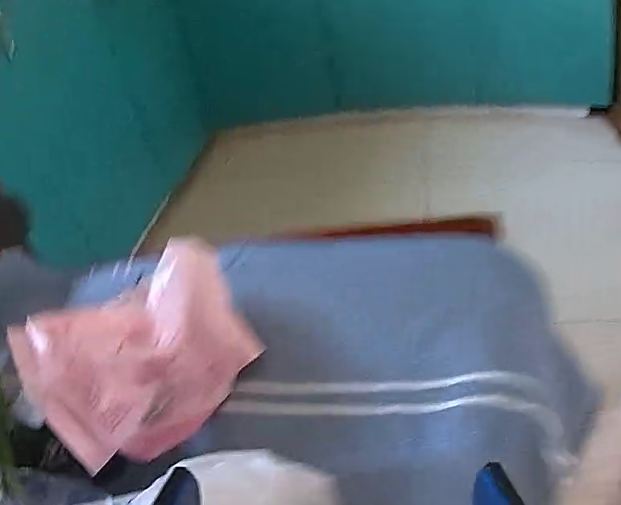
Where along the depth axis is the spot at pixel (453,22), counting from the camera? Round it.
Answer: About 126 centimeters from the camera.
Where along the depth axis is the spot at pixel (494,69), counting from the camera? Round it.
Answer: About 133 centimeters from the camera.
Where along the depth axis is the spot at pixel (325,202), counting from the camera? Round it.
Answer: About 120 centimeters from the camera.
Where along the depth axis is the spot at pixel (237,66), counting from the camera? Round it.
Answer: About 145 centimeters from the camera.
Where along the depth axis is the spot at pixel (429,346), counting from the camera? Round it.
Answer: About 24 centimeters from the camera.
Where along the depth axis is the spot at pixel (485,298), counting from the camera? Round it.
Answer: About 26 centimeters from the camera.
